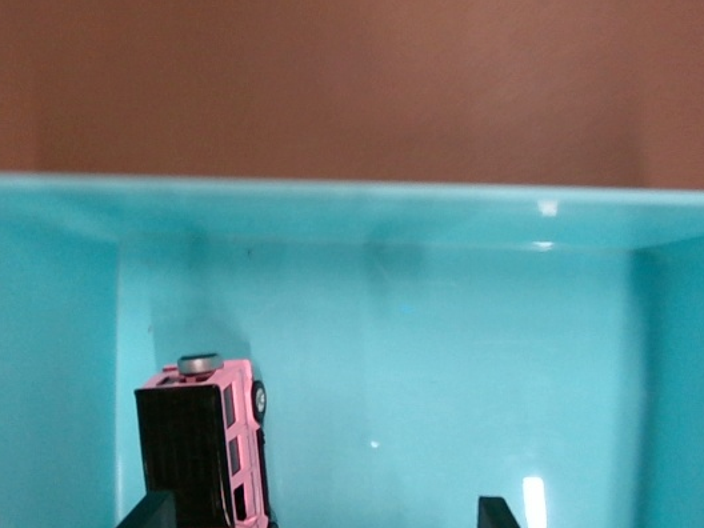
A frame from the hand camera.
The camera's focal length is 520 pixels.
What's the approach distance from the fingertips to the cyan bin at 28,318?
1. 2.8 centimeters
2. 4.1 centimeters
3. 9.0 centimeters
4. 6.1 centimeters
4
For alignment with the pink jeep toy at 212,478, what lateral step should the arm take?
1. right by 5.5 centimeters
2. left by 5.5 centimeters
2
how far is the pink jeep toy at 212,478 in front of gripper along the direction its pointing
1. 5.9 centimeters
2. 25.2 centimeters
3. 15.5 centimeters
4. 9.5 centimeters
1
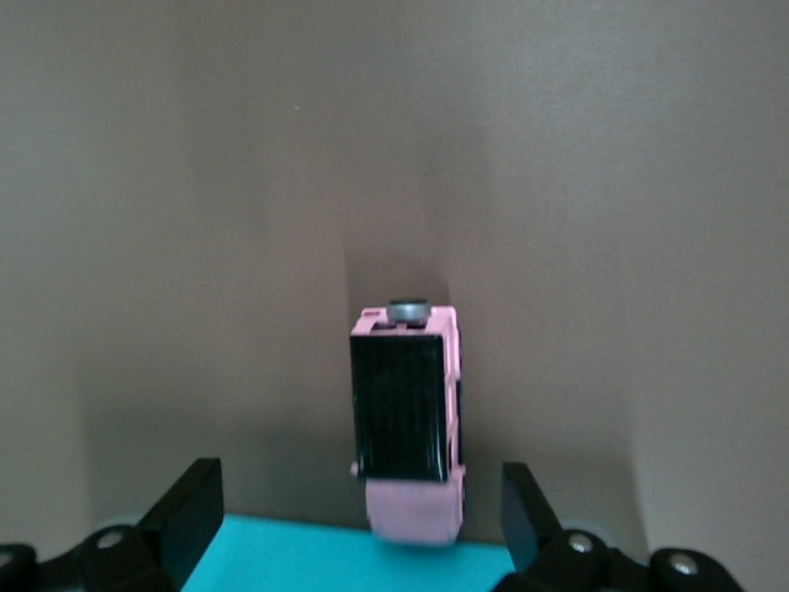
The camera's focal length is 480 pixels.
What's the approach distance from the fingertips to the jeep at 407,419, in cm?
1.9 centimeters
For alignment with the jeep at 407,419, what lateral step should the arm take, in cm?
right by 1.5 centimeters
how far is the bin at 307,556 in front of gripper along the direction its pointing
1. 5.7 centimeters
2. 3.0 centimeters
1
